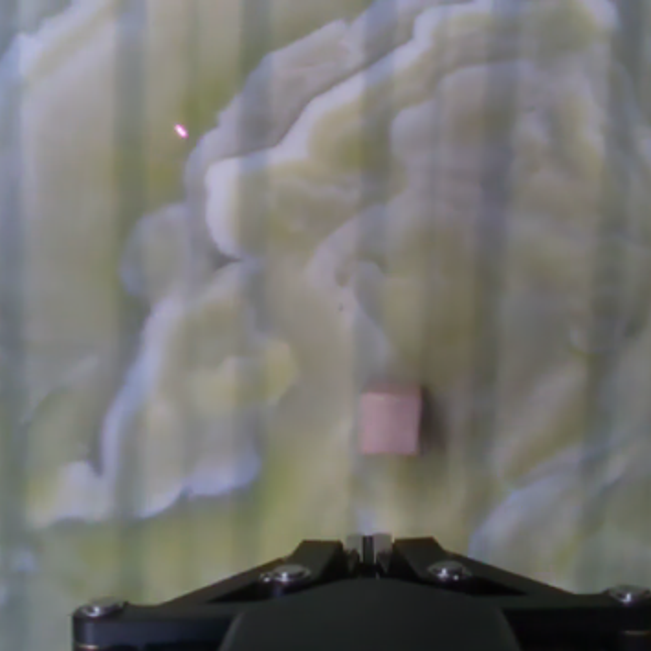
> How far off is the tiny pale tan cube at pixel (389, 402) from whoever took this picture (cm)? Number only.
27.0
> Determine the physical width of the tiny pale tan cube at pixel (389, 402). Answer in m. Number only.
0.020
